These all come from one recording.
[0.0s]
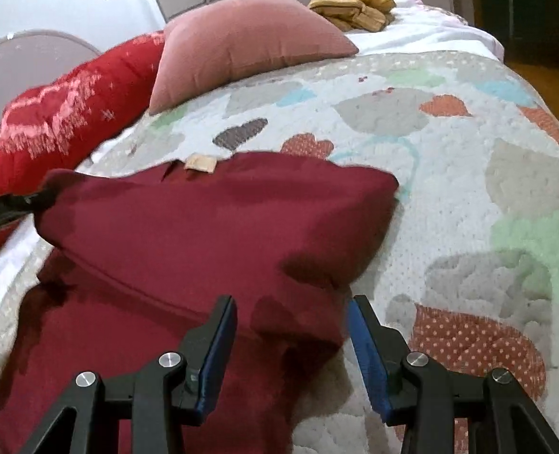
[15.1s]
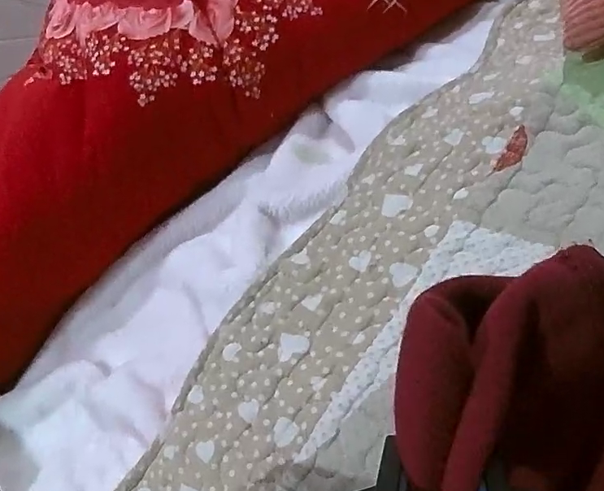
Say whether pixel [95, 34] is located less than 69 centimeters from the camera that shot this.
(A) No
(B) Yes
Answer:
(B)
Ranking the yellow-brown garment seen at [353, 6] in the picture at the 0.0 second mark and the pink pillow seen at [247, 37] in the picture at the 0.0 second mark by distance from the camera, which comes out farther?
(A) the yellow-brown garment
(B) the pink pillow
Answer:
(A)
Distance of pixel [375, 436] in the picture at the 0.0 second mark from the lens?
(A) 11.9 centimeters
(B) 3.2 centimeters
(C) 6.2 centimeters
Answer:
(A)
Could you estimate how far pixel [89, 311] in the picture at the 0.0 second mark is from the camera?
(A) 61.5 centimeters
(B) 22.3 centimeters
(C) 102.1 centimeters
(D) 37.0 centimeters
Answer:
(B)
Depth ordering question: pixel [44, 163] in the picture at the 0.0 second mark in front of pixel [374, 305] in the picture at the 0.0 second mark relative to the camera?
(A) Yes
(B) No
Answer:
(B)
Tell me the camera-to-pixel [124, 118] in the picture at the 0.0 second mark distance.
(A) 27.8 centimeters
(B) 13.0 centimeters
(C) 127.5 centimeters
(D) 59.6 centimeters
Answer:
(D)
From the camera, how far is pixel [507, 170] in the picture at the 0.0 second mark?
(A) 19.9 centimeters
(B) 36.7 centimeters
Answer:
(A)
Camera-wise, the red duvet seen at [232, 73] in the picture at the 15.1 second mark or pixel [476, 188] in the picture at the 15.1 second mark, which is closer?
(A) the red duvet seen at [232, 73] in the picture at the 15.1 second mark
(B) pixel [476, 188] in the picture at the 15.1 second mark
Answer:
(B)
